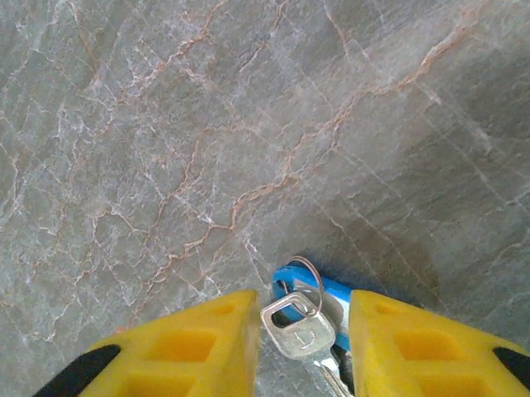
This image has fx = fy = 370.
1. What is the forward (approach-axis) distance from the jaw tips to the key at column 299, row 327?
0.6 in.
